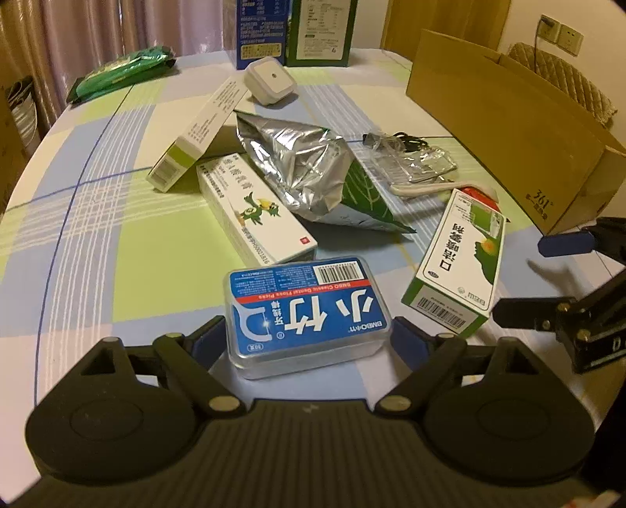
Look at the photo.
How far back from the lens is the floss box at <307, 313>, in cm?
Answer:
I'd say 13.8 centimetres.
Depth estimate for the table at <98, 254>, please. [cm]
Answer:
Estimated at 19.1 centimetres.
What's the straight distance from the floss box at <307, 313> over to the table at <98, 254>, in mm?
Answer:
Close to 180 millimetres.
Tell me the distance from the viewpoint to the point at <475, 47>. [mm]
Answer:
The depth is 367 millimetres.
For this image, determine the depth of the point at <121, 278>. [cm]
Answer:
About 18.1 centimetres.
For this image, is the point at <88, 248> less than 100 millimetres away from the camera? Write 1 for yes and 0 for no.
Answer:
0
